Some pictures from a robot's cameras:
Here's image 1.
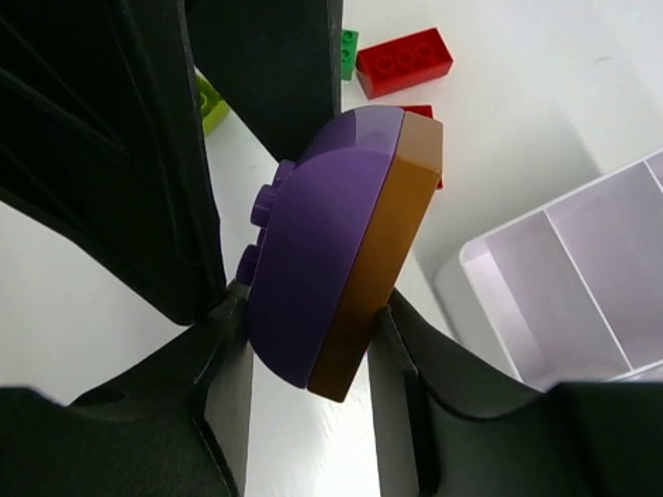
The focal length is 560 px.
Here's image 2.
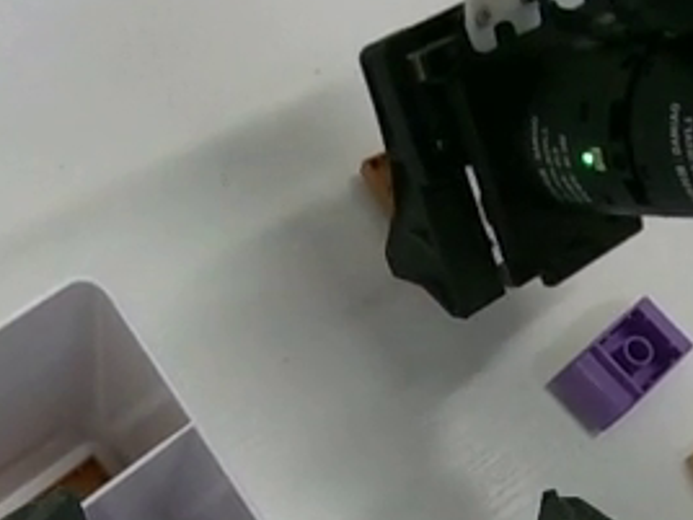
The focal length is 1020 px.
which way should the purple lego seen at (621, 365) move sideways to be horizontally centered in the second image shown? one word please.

left

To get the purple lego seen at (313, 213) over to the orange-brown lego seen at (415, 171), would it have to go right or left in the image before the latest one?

right

